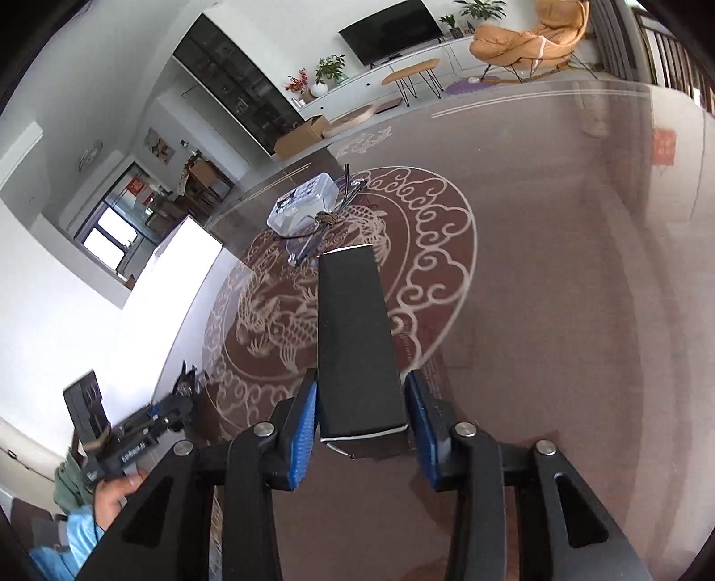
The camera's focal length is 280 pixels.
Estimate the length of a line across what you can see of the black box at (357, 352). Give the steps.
Actual size: about 3.3 cm
Opposite edges: (318, 357), (392, 349)
Apparent size = sqrt((392 - 318)^2 + (357 - 349)^2) = 74 px
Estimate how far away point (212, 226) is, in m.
0.70
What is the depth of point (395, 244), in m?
0.22
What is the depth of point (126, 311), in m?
0.54
